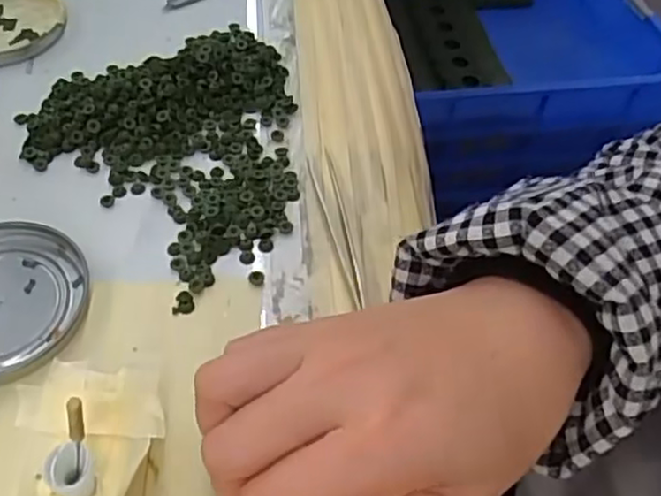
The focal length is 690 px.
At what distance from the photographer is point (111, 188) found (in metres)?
0.34

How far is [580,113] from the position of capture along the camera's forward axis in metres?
0.96

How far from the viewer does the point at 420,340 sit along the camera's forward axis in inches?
9.07

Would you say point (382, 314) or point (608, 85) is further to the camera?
point (608, 85)

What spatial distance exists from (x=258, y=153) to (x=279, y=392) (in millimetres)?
170

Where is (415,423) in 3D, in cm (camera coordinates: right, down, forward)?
(2.3, 5.0, 20.9)

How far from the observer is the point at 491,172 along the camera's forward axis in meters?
1.03

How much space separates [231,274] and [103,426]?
9.9cm

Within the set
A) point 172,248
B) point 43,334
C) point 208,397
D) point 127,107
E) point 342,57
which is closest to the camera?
point 208,397

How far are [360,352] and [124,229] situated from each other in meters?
0.15

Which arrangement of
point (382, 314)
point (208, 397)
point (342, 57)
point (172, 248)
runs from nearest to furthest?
1. point (208, 397)
2. point (382, 314)
3. point (172, 248)
4. point (342, 57)

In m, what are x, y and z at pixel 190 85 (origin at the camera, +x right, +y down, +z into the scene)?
(-0.079, -0.091, 0.375)

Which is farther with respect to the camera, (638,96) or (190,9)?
(638,96)

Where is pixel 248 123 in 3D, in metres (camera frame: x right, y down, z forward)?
(-0.046, -0.069, 0.375)

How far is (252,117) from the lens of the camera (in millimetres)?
378

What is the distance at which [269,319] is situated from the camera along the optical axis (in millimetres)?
304

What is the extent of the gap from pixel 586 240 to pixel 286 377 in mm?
108

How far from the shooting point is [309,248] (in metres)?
0.33

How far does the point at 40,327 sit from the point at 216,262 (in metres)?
0.08

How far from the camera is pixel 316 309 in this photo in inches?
12.11

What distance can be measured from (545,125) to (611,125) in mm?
91

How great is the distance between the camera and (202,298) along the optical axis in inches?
12.07
